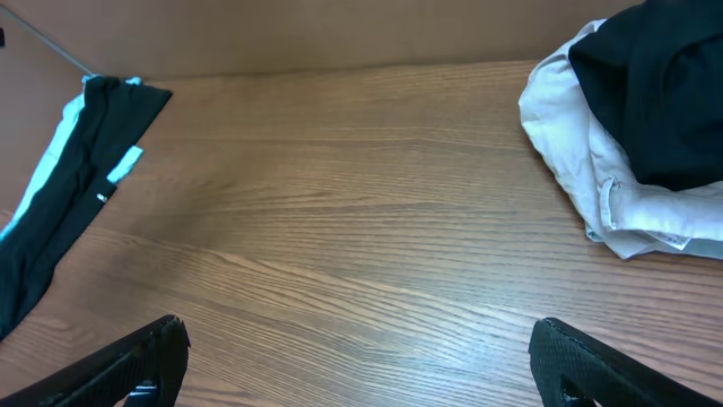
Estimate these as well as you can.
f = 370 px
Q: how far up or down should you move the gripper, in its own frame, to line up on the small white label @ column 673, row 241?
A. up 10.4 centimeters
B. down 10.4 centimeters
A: B
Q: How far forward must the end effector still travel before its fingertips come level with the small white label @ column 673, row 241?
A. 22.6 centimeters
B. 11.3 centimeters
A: A
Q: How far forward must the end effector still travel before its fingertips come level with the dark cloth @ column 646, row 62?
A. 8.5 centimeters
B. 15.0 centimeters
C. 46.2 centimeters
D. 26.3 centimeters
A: D
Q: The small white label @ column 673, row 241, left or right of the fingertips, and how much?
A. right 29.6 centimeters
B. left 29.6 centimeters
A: A
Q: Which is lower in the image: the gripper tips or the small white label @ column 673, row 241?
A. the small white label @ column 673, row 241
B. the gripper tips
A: B
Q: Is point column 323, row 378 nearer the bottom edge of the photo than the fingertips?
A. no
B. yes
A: B
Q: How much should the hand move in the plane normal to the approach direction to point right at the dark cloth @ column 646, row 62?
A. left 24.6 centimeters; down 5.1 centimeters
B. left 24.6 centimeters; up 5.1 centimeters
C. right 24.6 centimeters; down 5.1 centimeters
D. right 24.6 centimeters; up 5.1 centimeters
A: D
